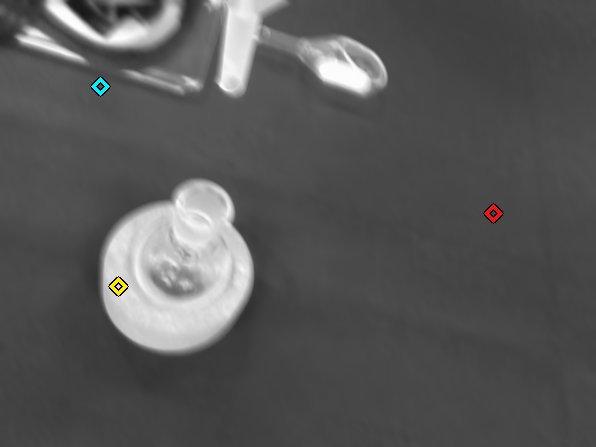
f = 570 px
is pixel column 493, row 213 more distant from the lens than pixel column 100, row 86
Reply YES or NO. YES
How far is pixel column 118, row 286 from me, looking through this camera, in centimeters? 28.5 cm
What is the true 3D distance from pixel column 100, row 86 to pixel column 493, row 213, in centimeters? 29.5 cm
